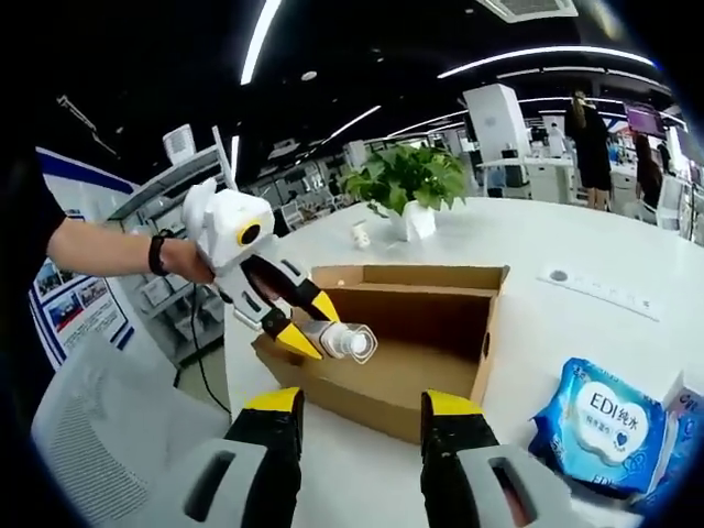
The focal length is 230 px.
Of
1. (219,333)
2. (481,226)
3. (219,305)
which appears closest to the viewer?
(481,226)

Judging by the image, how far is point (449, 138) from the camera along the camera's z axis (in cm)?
481.7

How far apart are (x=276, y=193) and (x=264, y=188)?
0.320m

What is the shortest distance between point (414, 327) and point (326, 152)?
5.760 metres

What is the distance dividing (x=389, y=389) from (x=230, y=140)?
483.4cm

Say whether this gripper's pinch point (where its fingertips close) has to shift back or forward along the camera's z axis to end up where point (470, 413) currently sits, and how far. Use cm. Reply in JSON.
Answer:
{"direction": "back", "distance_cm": 5.8}

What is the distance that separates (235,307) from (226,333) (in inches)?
17.89

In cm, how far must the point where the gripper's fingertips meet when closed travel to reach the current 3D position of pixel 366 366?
20.4

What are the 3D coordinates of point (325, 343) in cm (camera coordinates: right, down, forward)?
(-3.2, 5.4, 19.8)

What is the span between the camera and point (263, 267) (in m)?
0.236

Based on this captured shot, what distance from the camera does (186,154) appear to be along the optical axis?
1523 mm

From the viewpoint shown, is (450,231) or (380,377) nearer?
(380,377)

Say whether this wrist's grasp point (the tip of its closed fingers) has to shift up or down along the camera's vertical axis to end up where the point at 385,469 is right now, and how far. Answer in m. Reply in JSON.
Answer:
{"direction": "down", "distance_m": 0.135}

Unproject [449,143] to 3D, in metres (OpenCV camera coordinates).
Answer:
(2.268, -3.573, 4.905)

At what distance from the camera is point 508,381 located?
219mm

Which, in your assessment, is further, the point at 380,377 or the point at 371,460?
the point at 380,377

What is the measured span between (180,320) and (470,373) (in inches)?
103.97

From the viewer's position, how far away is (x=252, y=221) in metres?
0.175

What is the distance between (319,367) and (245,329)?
302 mm

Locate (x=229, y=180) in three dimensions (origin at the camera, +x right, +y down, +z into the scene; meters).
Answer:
(-1.326, -1.020, 1.905)

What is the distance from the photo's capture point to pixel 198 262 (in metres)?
0.207

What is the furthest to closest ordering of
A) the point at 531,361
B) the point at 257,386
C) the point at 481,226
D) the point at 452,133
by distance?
the point at 452,133, the point at 481,226, the point at 257,386, the point at 531,361

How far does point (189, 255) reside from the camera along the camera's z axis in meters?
0.206

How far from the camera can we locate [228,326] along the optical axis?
23.16 inches

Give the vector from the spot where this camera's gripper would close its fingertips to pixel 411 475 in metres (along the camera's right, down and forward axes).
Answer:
(0.038, 0.134, 0.037)

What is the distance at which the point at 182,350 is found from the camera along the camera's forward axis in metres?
1.895
